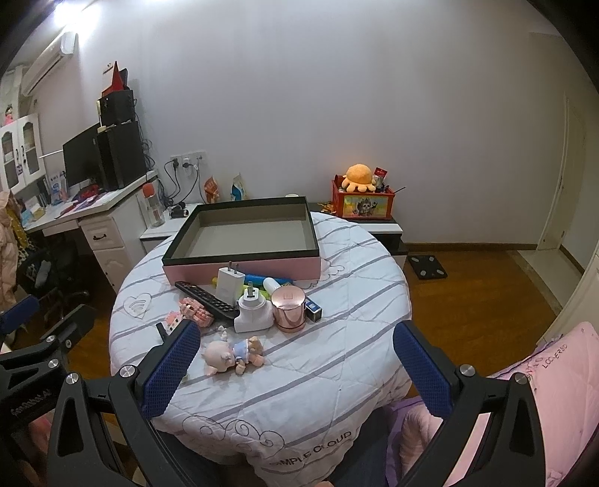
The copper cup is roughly 0.039 m across.
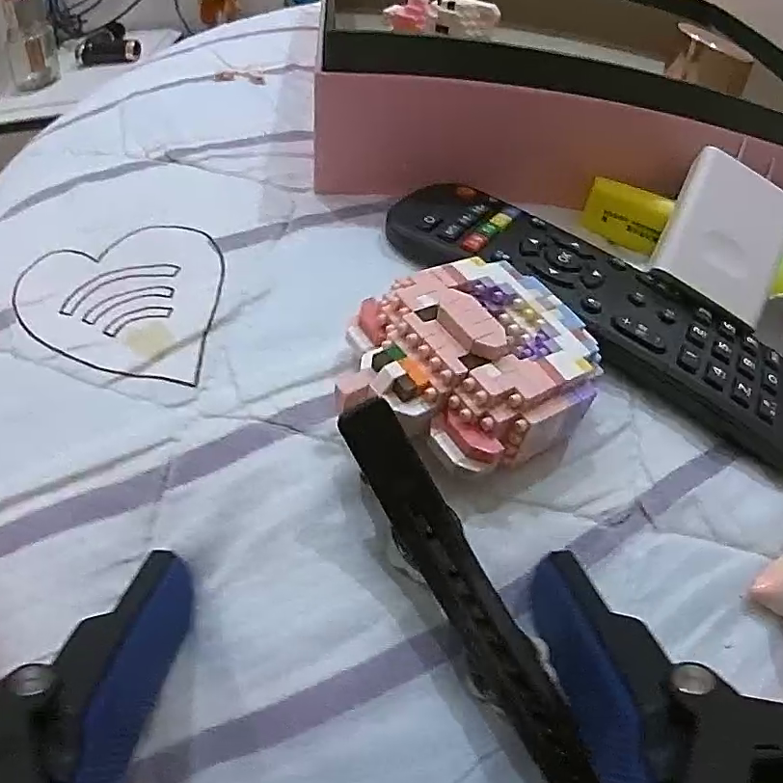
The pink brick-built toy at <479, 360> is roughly 0.058 m across.
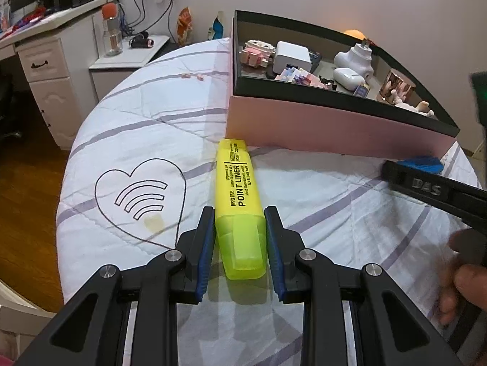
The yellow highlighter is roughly 0.024 m across.
